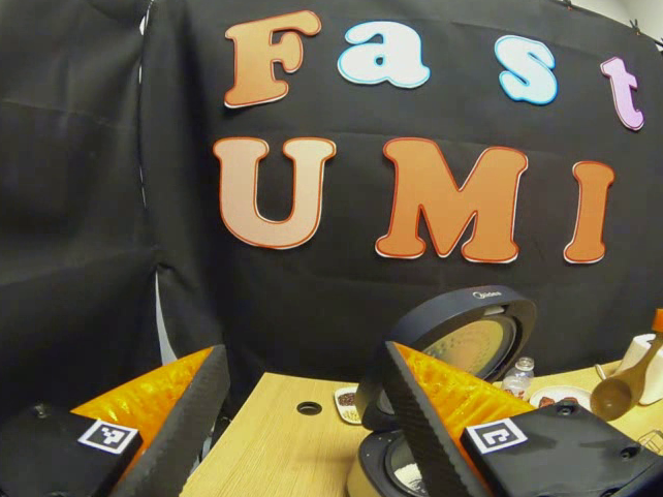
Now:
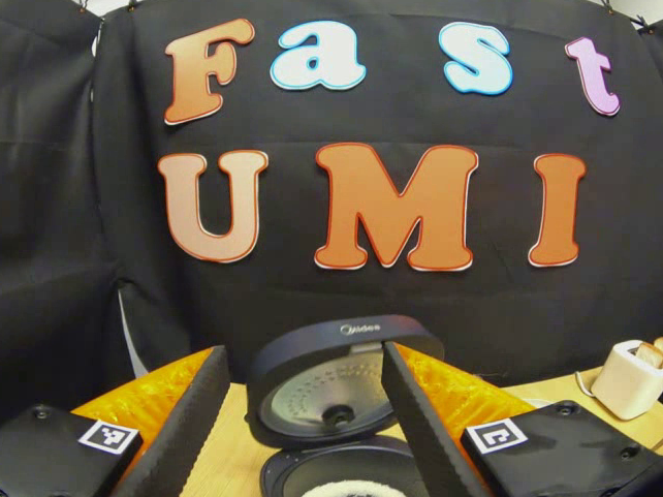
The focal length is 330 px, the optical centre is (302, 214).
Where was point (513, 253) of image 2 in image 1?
[552, 249]
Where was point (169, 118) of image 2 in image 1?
[230, 101]
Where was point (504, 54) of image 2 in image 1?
[550, 68]
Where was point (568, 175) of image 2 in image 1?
[600, 181]
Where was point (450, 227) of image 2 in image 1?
[501, 223]
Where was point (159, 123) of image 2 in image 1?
[216, 106]
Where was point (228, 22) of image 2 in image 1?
[294, 12]
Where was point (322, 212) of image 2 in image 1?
[386, 202]
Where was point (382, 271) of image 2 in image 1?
[438, 261]
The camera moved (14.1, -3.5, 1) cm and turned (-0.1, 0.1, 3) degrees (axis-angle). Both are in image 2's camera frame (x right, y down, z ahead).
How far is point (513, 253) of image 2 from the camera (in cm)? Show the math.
Same point in image 1: (552, 249)
Lens distortion: too large to triangulate
Depth ≈ 62.6 cm
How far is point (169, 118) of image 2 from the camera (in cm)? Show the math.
Same point in image 1: (230, 101)
Lens distortion: too large to triangulate
Depth ≈ 79.1 cm
